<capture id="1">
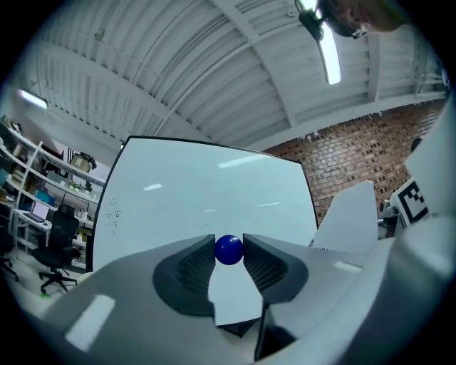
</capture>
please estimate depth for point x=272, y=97 1.25 m
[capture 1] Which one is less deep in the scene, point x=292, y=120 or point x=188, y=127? point x=292, y=120
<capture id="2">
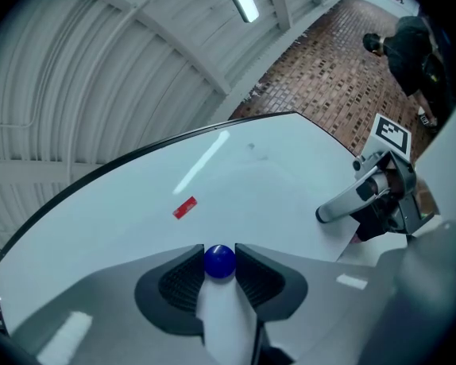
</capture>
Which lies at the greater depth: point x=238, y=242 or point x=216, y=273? point x=238, y=242
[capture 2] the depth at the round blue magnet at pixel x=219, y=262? 0.09 m
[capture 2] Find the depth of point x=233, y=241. 0.11 m
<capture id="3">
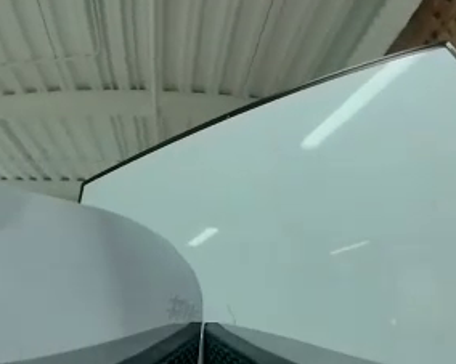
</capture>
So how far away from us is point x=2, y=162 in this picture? 2.38 m
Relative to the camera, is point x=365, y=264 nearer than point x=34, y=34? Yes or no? yes
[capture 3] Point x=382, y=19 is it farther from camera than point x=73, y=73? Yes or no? no
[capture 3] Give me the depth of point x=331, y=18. 1.45 m
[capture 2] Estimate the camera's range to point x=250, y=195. 0.15 m
